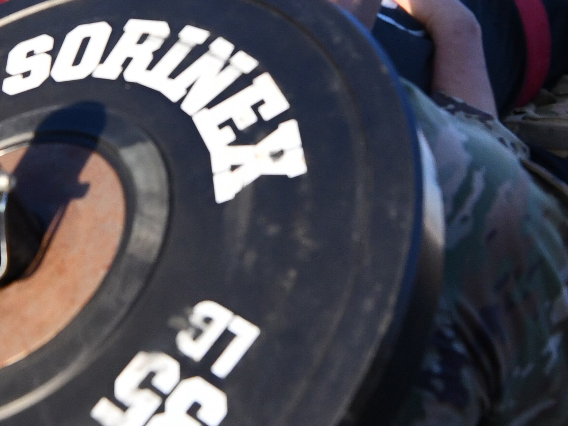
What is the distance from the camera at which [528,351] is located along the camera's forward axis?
53.1 inches

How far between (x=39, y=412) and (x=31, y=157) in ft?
1.12

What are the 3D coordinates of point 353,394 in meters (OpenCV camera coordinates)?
(0.06, 0.15, 0.86)

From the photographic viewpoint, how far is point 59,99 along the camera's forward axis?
1.18 metres

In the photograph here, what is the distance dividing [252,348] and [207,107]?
284mm

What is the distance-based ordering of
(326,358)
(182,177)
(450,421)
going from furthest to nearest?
(450,421)
(182,177)
(326,358)

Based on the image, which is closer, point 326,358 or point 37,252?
point 326,358

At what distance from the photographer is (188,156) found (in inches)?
41.6

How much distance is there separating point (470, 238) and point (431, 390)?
7.4 inches

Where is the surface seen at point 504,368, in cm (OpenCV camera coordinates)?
(27, 19, 132)

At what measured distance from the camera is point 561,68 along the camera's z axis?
3186mm

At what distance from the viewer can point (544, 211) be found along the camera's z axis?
1398 millimetres

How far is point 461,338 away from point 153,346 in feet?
1.50

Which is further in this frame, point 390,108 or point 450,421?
point 450,421

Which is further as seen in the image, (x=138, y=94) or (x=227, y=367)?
(x=138, y=94)

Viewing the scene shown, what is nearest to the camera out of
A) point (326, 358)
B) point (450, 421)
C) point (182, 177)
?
point (326, 358)

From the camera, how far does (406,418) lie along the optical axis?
122 centimetres

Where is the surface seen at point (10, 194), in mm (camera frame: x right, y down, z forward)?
(-280, -19, 1036)

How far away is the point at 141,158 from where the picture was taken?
108cm

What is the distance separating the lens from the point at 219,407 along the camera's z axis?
0.90 m

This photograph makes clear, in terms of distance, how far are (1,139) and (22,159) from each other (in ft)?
0.12

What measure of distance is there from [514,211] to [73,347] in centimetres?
62

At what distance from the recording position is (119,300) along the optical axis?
99cm
